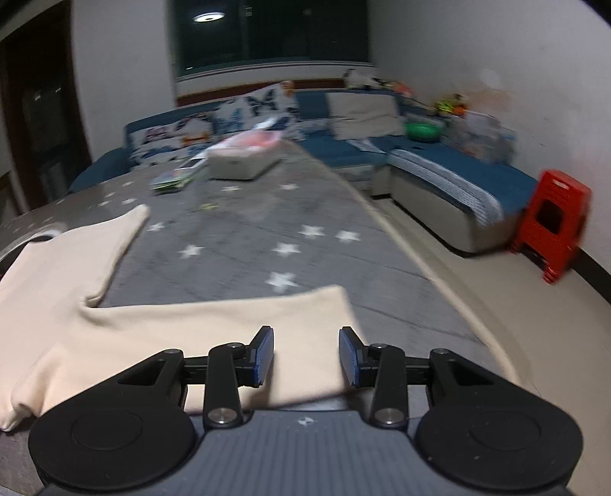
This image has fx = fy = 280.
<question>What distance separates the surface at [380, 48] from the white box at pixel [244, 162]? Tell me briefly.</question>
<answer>Straight line: 118.6 in.</answer>
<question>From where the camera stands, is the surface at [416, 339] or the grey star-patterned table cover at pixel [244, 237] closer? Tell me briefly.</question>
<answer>the surface at [416, 339]</answer>
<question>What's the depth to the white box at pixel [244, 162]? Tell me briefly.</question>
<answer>The white box at pixel [244, 162] sits about 16.2 in away.</answer>
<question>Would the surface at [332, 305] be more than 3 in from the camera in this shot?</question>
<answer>yes</answer>
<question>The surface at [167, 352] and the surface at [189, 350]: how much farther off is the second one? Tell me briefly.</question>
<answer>3.4 in, approximately.</answer>
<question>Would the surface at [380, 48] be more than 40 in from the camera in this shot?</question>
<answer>yes</answer>
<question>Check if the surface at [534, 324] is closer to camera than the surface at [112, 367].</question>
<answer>no</answer>
